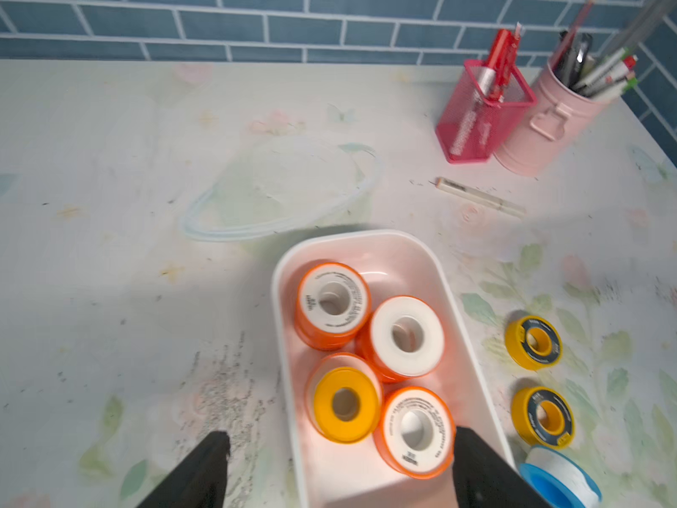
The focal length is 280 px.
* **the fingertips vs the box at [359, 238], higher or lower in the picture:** lower
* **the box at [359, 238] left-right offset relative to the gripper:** right: 2.1 cm
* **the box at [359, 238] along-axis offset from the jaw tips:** 20.7 cm
